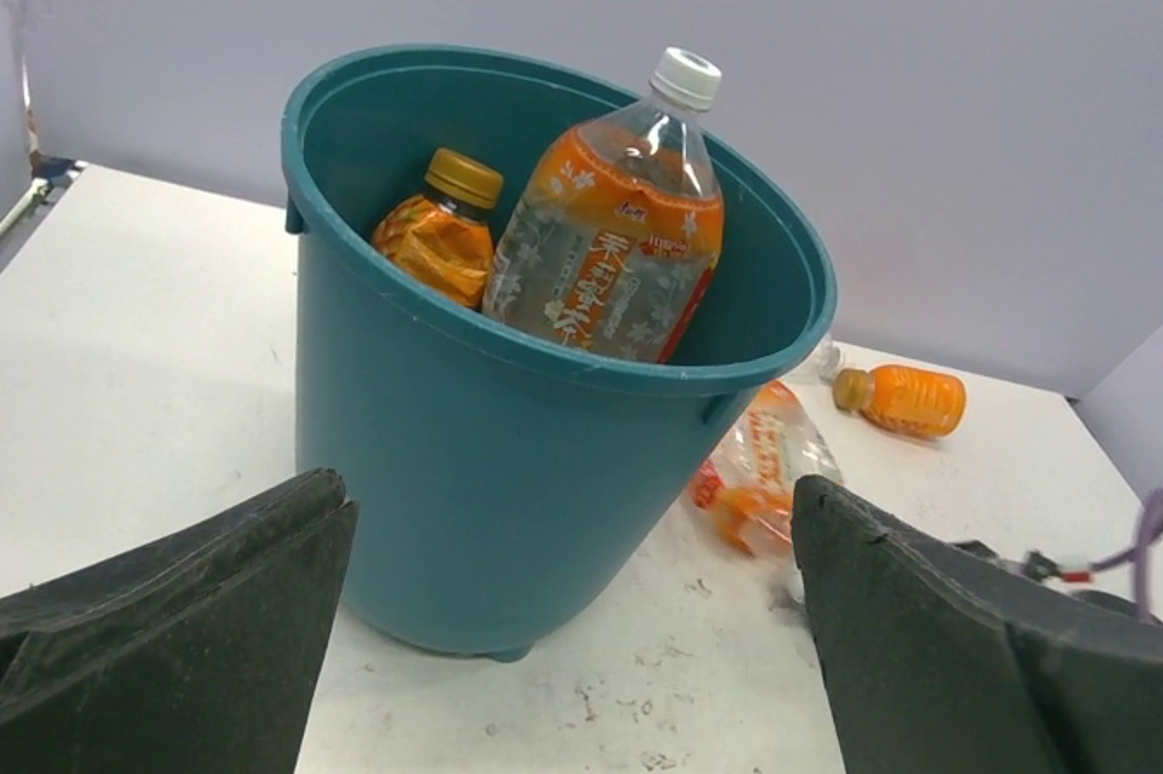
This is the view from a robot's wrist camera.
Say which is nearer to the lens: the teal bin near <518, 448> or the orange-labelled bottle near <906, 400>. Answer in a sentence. It's the teal bin.
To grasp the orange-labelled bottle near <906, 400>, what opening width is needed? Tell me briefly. roughly 6.5 cm
